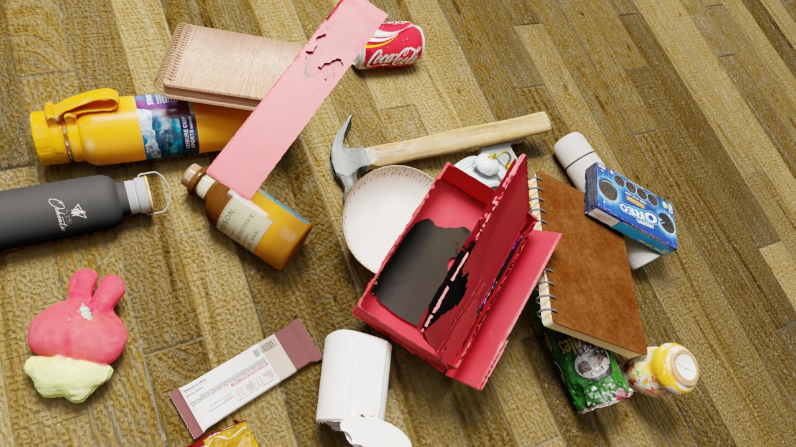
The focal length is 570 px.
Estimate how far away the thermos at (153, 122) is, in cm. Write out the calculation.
Edges: (32, 136), (250, 112)
Physical size parallel to the image plane: about 25.8 cm
Size in pixels = sqrt((250 - 32)^2 + (136 - 112)^2) = 219 px
Distance from the camera = focal length * physical size / size in pixels = 570 * 25.8 / 219 = 67.2 cm
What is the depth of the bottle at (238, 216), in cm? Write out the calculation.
Edges: (184, 173), (298, 248)
Physical size parallel to the image plane: about 16.2 cm
Size in pixels = sqrt((298 - 184)^2 + (248 - 173)^2) = 136 px
Distance from the camera = focal length * physical size / size in pixels = 570 * 16.2 / 136 = 67.9 cm
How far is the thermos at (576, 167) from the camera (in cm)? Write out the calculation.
Edges: (564, 135), (644, 265)
Physical size parallel to the image plane: about 23.0 cm
Size in pixels = sqrt((644 - 564)^2 + (265 - 135)^2) = 153 px
Distance from the camera = focal length * physical size / size in pixels = 570 * 23.0 / 153 = 85.7 cm
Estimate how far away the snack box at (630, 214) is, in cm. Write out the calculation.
Edges: (585, 184), (676, 236)
Physical size parallel to the image plane: about 14.8 cm
Size in pixels = sqrt((676 - 585)^2 + (236 - 184)^2) = 105 px
Distance from the camera = focal length * physical size / size in pixels = 570 * 14.8 / 105 = 80.3 cm
